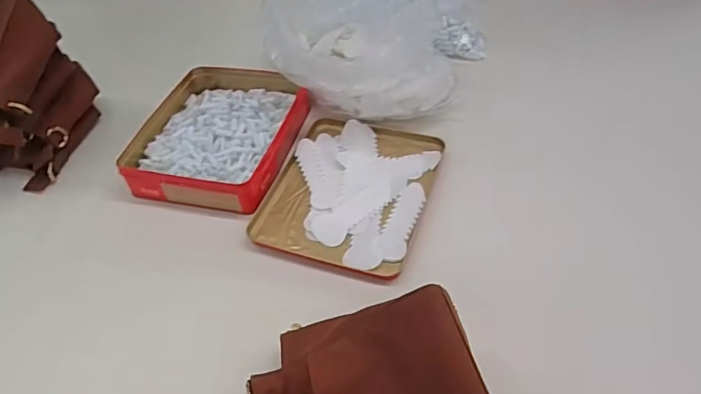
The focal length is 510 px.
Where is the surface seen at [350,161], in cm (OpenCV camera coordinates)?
(-0.1, -5.0, 70.4)

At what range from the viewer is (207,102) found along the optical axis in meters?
0.797

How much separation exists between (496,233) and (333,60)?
12.13 inches

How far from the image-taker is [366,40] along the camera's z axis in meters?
0.854

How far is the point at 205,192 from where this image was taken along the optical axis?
0.661 m

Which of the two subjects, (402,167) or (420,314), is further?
(402,167)

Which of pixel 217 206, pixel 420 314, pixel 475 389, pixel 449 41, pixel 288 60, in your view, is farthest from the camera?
pixel 449 41

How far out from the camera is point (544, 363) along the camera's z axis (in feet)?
1.938

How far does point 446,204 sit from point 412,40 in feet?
0.905

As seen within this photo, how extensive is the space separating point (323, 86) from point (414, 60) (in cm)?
15.5

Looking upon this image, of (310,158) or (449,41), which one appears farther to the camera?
(449,41)

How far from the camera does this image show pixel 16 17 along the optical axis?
69.2 centimetres

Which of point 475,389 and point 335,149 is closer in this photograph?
point 475,389

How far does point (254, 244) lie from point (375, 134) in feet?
0.817

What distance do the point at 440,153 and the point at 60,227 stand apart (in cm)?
59.5

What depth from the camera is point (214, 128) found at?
74.6 centimetres

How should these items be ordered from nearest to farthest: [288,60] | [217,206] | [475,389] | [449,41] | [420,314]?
[475,389] → [420,314] → [217,206] → [288,60] → [449,41]

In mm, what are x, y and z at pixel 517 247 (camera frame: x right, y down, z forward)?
(209, 64, 635)

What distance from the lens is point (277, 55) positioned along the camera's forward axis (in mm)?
749

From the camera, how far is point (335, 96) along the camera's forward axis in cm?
75.2

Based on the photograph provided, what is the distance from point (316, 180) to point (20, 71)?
0.431m

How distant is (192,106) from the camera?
2.617ft

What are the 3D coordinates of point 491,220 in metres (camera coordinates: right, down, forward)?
(0.180, 0.029, 0.648)
